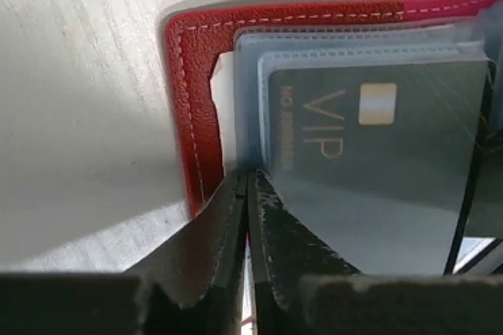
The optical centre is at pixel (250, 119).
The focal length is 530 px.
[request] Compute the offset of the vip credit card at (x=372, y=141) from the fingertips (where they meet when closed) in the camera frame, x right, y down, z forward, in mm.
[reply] (33, -11, -13)
